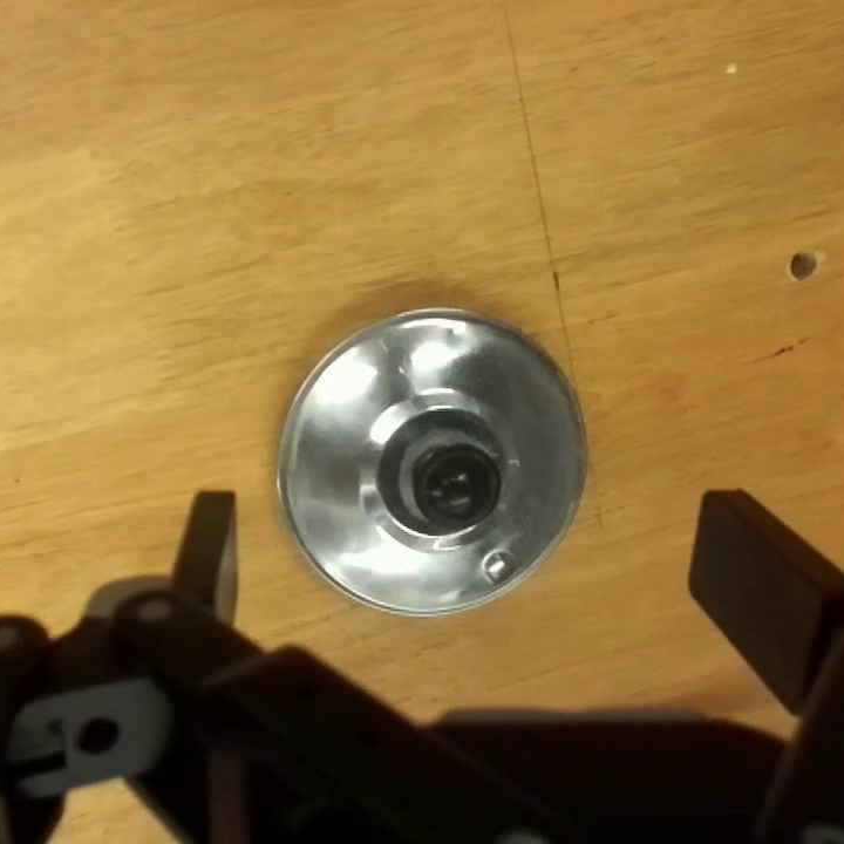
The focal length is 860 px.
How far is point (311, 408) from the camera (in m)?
0.24
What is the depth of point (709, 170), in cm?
25.4
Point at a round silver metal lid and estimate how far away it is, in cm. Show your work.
Location: (433, 447)
Endpoints: (374, 606), (489, 319)
Size in the image = sqrt((489 - 374)^2 + (606 - 319)^2) = 309 px
Real size: about 9.0 cm
Distance = focal length * real size / size in the image = 860 * 9.0 / 309 = 25.0 cm
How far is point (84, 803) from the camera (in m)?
0.27
